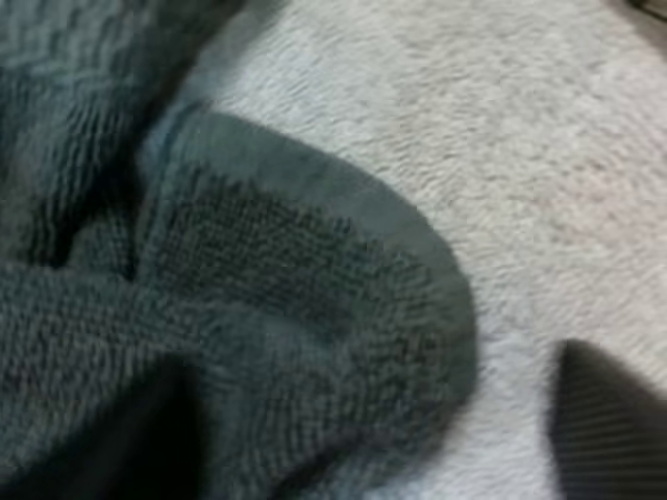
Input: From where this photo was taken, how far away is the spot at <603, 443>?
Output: 0.129 metres
